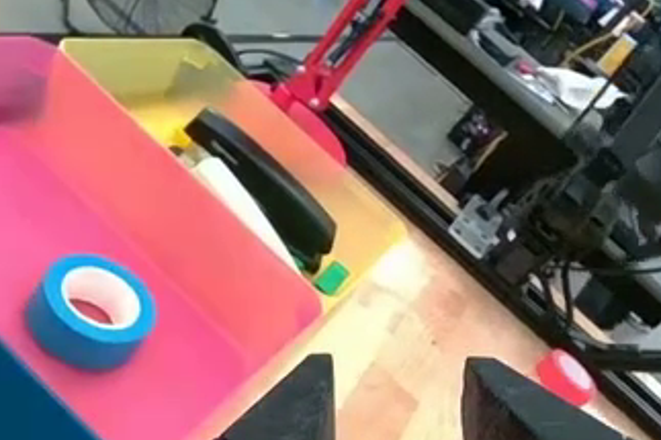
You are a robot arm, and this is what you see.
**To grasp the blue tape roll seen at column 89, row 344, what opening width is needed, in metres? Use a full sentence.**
The blue tape roll seen at column 89, row 344 has a width of 0.058 m.

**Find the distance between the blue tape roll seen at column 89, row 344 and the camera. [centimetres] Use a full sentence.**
The estimated depth of the blue tape roll seen at column 89, row 344 from the camera is 33.5 cm.

